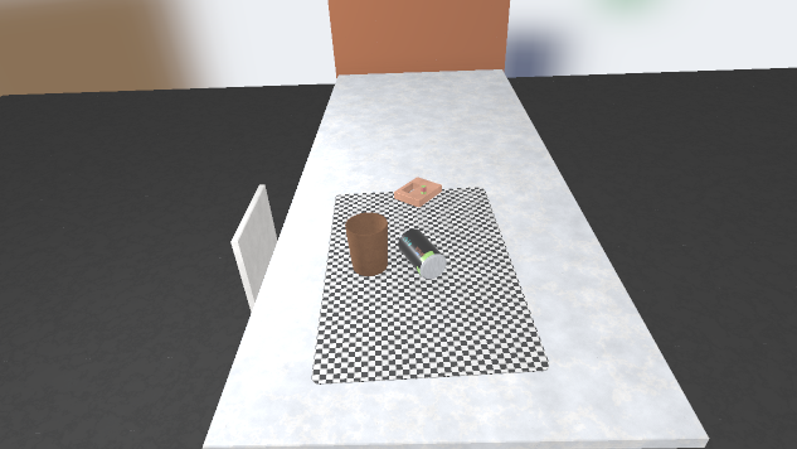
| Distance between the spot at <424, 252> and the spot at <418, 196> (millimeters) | 325 mm |
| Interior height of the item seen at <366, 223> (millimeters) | 112 mm |
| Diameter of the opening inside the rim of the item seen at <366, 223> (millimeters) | 88 mm |
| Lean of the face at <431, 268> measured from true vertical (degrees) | 1 degree |
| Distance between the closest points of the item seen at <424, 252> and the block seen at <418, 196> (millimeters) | 190 mm |
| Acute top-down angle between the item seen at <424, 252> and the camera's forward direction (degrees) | 23 degrees |
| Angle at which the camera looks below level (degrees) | 33 degrees |
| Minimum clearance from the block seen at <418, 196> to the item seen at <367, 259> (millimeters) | 238 mm |
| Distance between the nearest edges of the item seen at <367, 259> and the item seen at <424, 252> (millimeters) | 30 mm |
